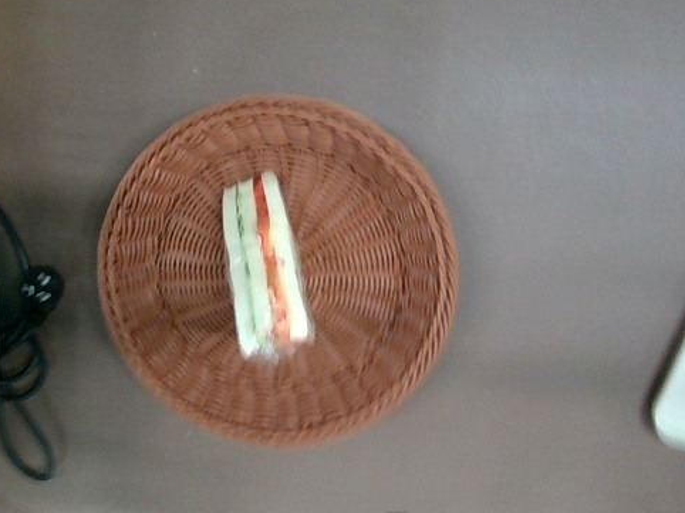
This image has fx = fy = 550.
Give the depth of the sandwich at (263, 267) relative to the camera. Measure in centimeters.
about 40.6 cm

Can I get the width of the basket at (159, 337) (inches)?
about 11.5 in

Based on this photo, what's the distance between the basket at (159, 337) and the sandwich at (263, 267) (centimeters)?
about 13.5 cm

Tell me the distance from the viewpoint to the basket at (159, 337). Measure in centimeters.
about 48.3 cm

